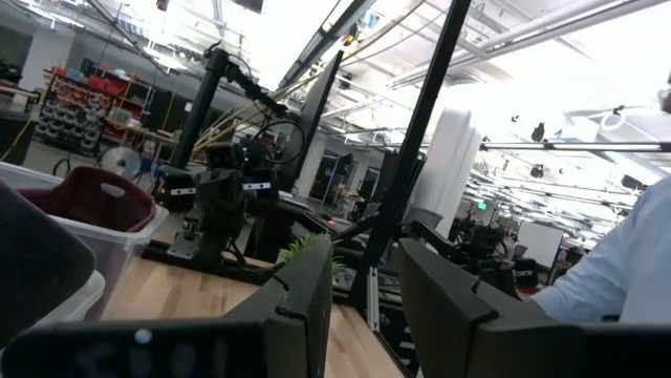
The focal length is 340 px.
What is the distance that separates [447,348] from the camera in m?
0.072

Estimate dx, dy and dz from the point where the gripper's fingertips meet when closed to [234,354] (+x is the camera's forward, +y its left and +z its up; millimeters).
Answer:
(-73, 21, 2)

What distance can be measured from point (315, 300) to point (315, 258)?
0.020 m

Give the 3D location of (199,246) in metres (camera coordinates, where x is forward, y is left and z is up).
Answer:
(0.679, 0.278, -0.108)

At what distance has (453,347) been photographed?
0.227 ft

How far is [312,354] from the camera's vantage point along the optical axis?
0.069m

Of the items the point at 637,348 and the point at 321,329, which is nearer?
the point at 637,348

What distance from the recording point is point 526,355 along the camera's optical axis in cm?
4.7

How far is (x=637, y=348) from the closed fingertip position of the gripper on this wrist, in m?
0.076

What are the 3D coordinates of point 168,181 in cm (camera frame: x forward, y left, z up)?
(55.6, 27.9, 1.8)

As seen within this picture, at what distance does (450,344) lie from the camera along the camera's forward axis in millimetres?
70

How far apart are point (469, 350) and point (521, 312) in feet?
0.039

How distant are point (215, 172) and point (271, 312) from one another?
20.46 inches

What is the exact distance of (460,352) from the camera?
0.216ft

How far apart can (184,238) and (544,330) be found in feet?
2.454

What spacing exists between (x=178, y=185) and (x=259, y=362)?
1.914 feet

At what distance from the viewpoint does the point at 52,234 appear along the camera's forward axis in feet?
0.736

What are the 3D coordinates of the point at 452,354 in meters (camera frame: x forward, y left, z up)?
(0.069, -0.023, -0.033)

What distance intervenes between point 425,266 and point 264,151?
58.2 cm

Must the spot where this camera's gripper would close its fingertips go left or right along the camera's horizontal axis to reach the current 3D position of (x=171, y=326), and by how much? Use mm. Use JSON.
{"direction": "left", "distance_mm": 28}

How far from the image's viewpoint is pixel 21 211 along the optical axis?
20.5 cm

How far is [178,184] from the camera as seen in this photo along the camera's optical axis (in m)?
0.561

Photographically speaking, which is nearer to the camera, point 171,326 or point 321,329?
point 171,326
